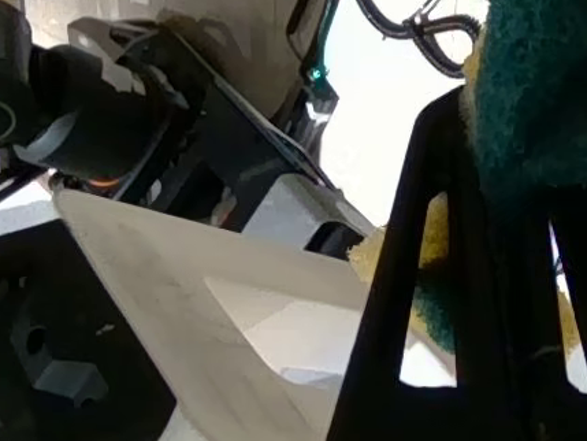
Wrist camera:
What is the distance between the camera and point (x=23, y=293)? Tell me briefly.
Point (x=23, y=293) is at a depth of 11.6 in.
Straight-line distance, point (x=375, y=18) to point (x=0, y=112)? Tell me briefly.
The real-world distance between point (x=375, y=18) and point (x=0, y=112) is approximately 51.2 in.
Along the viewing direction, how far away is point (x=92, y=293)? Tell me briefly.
In this image, the depth of point (x=92, y=293) is roughly 11.4 in.
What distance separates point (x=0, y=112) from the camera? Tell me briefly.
Point (x=0, y=112) is at a depth of 22.3 in.
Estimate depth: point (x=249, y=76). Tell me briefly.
From the viewpoint of this photo, point (x=249, y=76) is 87.7 in away.
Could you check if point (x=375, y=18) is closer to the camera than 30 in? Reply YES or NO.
NO
